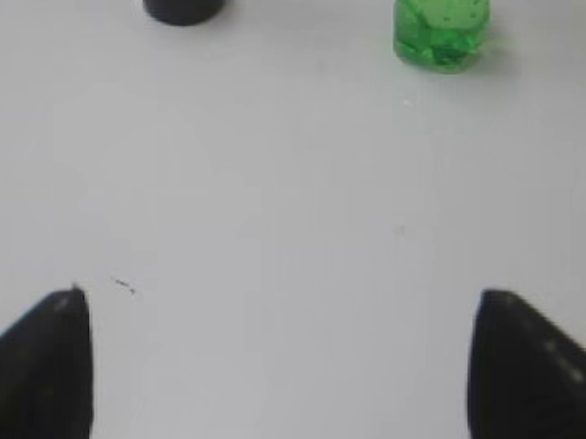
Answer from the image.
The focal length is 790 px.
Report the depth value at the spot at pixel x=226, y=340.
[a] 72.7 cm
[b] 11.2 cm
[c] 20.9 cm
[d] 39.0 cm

d

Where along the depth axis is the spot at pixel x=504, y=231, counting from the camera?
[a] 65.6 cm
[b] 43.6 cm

b

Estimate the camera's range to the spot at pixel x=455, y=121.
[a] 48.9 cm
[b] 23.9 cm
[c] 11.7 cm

a

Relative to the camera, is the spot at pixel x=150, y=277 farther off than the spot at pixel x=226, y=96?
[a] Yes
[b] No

b

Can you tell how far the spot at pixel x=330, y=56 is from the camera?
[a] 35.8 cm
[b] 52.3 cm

b

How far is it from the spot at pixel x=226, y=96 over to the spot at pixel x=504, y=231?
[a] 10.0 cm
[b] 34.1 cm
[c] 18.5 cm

c

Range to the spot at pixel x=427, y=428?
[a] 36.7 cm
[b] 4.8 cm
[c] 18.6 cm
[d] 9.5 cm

a

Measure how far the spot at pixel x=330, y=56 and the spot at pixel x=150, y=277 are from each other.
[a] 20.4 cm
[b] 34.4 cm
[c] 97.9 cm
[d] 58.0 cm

a

